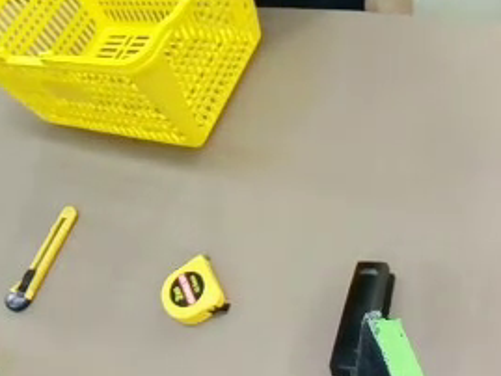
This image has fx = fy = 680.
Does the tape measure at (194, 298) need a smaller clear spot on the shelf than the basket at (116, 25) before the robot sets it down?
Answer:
yes
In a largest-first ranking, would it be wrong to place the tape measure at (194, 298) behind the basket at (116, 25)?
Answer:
no
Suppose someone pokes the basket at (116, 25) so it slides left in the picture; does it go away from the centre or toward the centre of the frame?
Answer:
away from the centre
